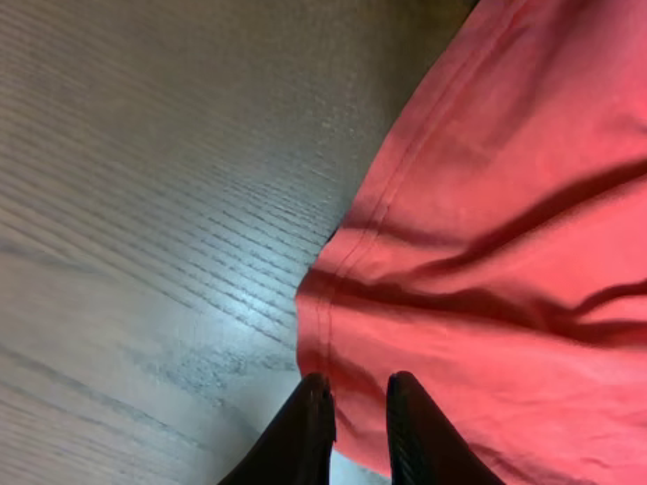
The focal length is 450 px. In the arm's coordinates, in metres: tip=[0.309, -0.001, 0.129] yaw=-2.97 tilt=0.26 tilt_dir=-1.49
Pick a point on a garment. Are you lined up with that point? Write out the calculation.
Garment: pixel (557, 268)
Where the gripper would land: (352, 248)
Offset right in the image ≈ 0.107 m
Offset up in the image ≈ -0.010 m
Image right, in the arm's axes = (cos(yaw), sin(yaw)) = (cos(-2.97), sin(-2.97)) = (-0.985, -0.171)
Image up, in the arm's axes = (-sin(yaw), cos(yaw)) = (0.171, -0.985)
Move = offset right * image right + offset up * image up = 0.107 * (-0.985, -0.171) + (-0.010) * (0.171, -0.985) = (-0.107, -0.008) m
New position = tip + move = (0.309, -0.001) + (-0.107, -0.008) = (0.202, -0.009) m
Distance to move = sqrt((-0.107)^2 + (-0.008)^2) = 0.107 m
Lined up (within 0.02 m)? 0.107 >= 0.02, so no
